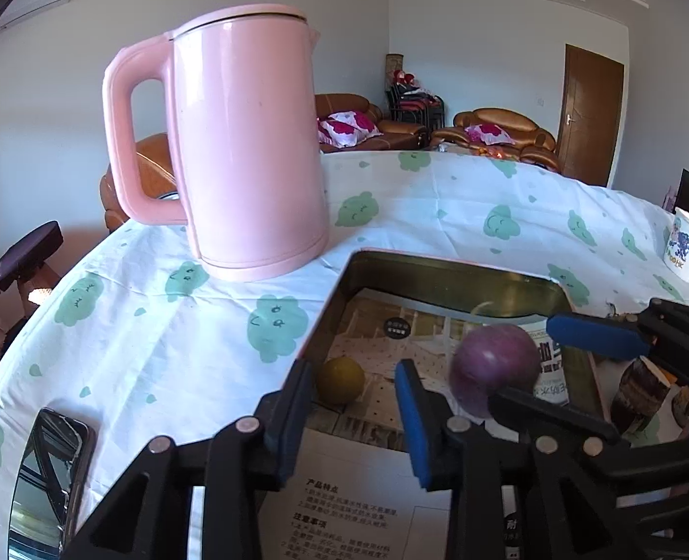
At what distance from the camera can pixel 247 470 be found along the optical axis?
6.2 cm

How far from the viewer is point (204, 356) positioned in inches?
7.23

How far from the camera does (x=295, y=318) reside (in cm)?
21.4

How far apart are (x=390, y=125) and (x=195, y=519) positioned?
365.9cm

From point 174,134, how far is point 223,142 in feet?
0.15

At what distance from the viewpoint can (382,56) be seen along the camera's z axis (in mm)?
3501

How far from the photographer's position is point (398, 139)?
280.1 cm

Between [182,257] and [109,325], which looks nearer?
[109,325]

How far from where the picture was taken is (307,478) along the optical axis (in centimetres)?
11.8

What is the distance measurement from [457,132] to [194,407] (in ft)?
11.94

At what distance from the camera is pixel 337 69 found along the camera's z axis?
2953 mm

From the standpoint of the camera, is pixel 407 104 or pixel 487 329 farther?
pixel 407 104

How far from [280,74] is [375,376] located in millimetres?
223

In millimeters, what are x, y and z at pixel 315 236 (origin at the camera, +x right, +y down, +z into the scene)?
(-27, -40, 274)

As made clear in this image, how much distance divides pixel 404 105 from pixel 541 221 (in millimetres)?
3878

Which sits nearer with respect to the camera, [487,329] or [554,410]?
[554,410]

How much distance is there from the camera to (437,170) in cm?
35.6

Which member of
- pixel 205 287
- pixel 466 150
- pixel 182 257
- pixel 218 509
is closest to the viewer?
pixel 218 509

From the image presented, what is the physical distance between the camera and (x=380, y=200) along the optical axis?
0.35 meters

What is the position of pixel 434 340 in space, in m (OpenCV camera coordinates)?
(0.059, 0.040, 0.188)

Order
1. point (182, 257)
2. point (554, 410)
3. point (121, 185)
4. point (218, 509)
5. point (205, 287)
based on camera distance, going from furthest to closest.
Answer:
point (182, 257) > point (205, 287) > point (121, 185) > point (554, 410) > point (218, 509)

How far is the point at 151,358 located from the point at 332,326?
0.446 ft

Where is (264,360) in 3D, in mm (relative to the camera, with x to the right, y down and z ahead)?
(-52, 51, 182)
